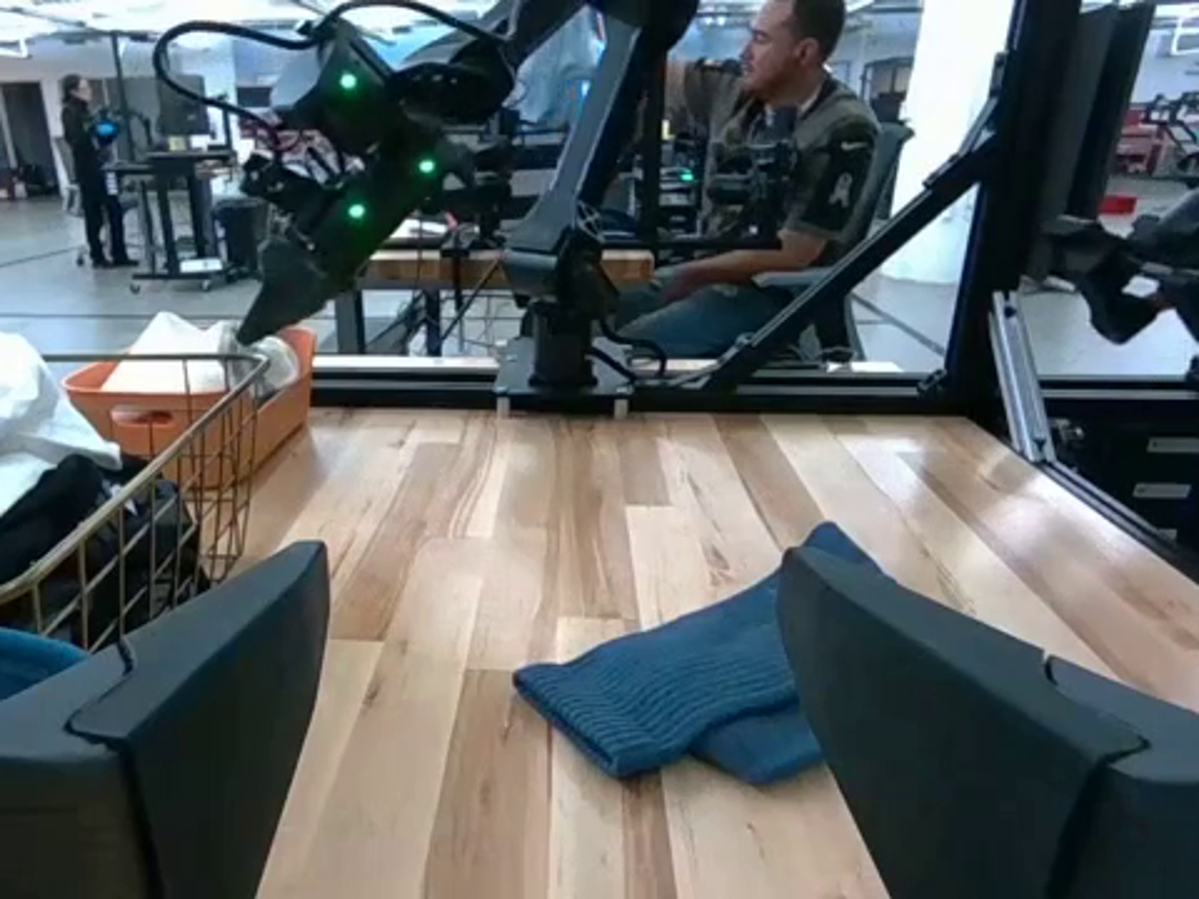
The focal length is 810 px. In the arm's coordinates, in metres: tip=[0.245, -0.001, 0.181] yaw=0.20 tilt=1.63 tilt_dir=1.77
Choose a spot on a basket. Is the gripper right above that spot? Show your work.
Basket: pixel (153, 550)
Going straight down, the gripper lands: below the image
Offset right in the image: about -0.163 m
Offset up in the image: about 0.244 m
Image right, in the arm's axes = (cos(yaw), sin(yaw)) = (cos(0.20), sin(0.20)) = (0.980, 0.199)
Image up, in the arm's axes = (-sin(yaw), cos(yaw)) = (-0.199, 0.980)
Move = offset right * image right + offset up * image up = -0.163 * (0.980, 0.199) + 0.244 * (-0.199, 0.980) = (-0.208, 0.207) m
New position = tip + move = (0.245, -0.001) + (-0.208, 0.207) = (0.037, 0.206) m
Length of the move = sqrt((-0.208)^2 + 0.207^2) = 0.293 m
Lined up (within 0.02 m)? 0.293 >= 0.02, so no
